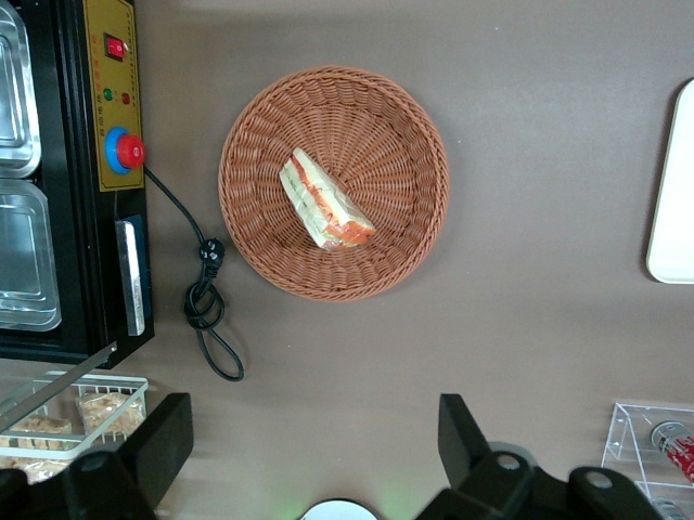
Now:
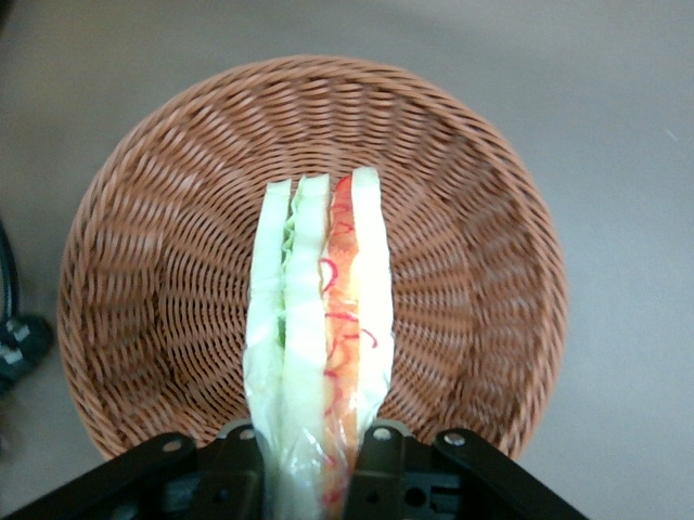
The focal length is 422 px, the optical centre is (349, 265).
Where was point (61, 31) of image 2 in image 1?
[166, 99]
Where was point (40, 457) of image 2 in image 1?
[240, 299]
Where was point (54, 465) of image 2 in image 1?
[247, 300]
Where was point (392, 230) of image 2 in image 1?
[357, 141]
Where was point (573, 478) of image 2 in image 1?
[490, 234]
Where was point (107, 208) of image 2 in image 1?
[228, 178]
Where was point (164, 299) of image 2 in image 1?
[265, 211]
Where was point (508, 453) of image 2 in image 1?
[436, 226]
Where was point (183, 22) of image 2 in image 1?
[219, 69]
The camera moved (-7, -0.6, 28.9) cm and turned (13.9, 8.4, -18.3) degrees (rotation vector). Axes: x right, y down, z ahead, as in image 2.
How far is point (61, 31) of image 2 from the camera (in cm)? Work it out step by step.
In image 1: (166, 99)
Lens distortion: small
With the camera's turn undone = (166, 99) rotated by (-13.9, -8.4, 18.3) degrees = (153, 144)
Shift in y = 144 - 31 = 113 px
Pixels from centre = 144 - 265 = -121 px
Depth = (focal length * move down - pixels from centre * move ahead) / shift = (422 * (-0.6) - (-121) * 28.9) / 113 = (-253.2 - (-3496.9)) / 113 = 3243.7 / 113 = 28.7 cm
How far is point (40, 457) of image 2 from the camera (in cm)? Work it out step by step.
In image 1: (240, 299)
Lens distortion: small
With the camera's turn undone = (240, 299) rotated by (-13.9, -8.4, 18.3) degrees = (143, 358)
Shift in x = 143 - 40 = 103 px
Pixels from centre = 143 - 349 = -206 px
Depth = (focal length * move right - pixels from centre * move ahead) / shift = (422 * (-7) - (-206) * 28.9) / 103 = (-2954 - (-5953.4)) / 103 = 2999.4 / 103 = 29.1 cm
